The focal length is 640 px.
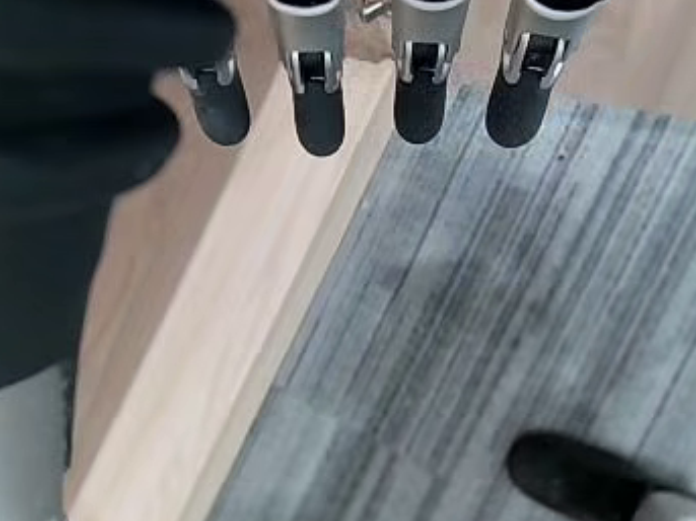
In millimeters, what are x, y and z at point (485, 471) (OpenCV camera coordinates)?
(130, 200, 615)

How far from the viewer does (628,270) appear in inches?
24.10

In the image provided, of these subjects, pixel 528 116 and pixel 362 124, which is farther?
pixel 362 124

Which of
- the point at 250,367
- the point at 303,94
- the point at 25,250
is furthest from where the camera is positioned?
the point at 250,367

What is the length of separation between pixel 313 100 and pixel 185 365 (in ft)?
1.693

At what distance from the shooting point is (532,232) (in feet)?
2.097

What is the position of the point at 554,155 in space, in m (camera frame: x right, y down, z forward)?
(0.200, -0.102, 0.646)

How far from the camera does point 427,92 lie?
175 millimetres

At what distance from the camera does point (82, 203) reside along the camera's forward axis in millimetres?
60

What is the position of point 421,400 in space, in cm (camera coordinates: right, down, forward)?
(7.2, 13.9, 64.0)

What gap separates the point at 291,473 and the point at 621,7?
0.506 metres

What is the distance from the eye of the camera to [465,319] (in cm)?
64.2

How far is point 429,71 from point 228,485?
606mm

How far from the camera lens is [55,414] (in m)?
0.073

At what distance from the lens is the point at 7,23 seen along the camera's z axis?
0.045 metres

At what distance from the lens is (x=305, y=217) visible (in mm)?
622

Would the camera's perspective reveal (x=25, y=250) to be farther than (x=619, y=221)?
No

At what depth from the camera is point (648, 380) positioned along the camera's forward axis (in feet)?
1.944

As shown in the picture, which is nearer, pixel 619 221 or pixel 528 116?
pixel 528 116

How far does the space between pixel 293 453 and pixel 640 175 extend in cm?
43.3

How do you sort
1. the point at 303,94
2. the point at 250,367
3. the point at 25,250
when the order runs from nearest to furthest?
the point at 25,250 → the point at 303,94 → the point at 250,367

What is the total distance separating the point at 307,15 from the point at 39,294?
8.6cm

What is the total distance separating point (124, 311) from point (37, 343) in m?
0.621
